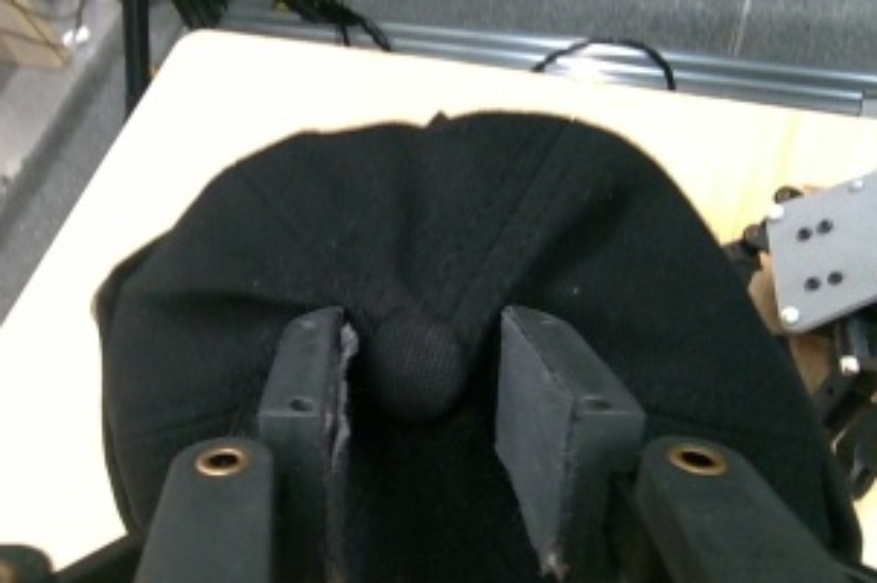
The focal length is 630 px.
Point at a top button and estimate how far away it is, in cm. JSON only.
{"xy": [418, 365], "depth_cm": 10.2}
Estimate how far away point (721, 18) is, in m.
1.158
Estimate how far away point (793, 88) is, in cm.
107.4
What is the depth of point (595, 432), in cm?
7.4
